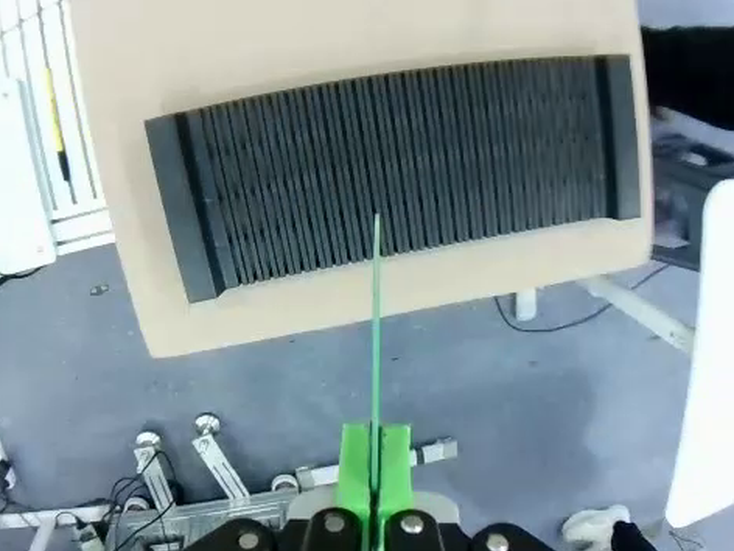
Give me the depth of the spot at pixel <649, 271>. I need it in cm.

roughly 165.0 centimetres

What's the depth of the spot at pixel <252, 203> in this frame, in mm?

roughly 520 millimetres

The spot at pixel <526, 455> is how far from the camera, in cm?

roughly 179.8 centimetres

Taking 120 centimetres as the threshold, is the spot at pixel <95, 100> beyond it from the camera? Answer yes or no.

no

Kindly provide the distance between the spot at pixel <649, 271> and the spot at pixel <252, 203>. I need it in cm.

roughly 152.6 centimetres

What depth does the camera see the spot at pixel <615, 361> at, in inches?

roughly 68.7 inches

